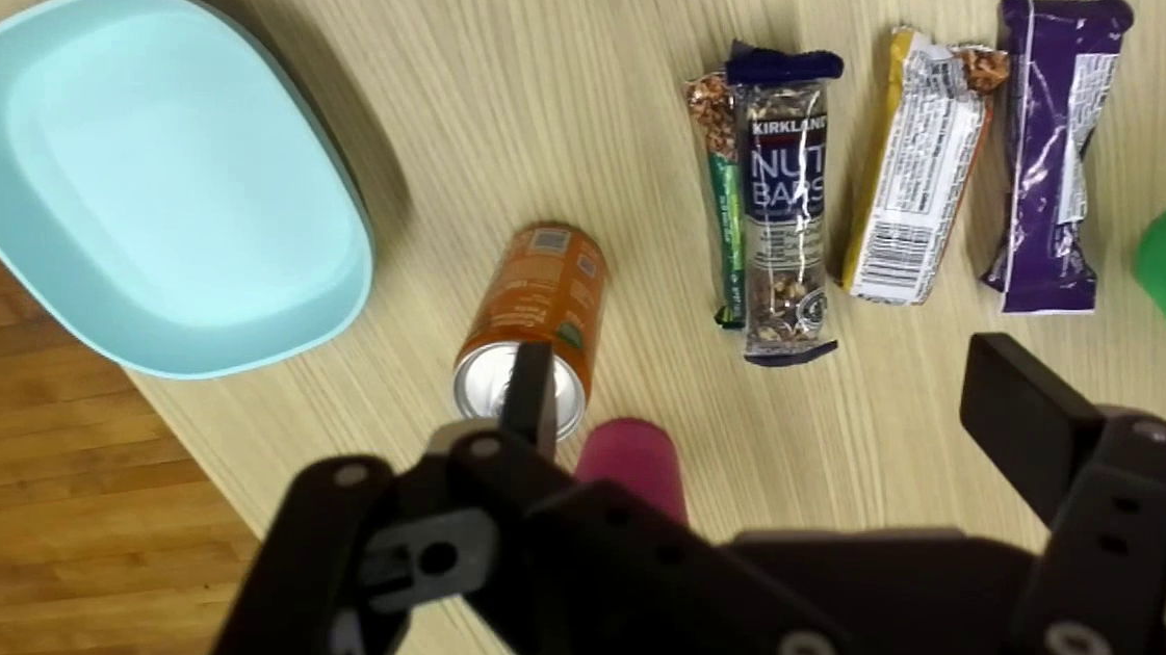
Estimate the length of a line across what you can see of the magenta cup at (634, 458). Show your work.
Actual size ≈ 5.8 cm
Edge pixels: (586, 438), (681, 479)
Size in pixels = sqrt((681 - 586)^2 + (479 - 438)^2) = 103 px
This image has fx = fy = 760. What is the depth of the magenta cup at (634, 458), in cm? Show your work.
Depth = focal length * actual size / size in pixels = 760 * 5.8 / 103 = 42.8 cm
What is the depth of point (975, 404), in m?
0.155
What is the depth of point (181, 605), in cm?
179.3
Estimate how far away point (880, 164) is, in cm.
33.4
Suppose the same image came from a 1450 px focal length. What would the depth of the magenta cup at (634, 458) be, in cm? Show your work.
Depth = focal length * actual size / size in pixels = 1450 * 5.8 / 103 = 81.7 cm
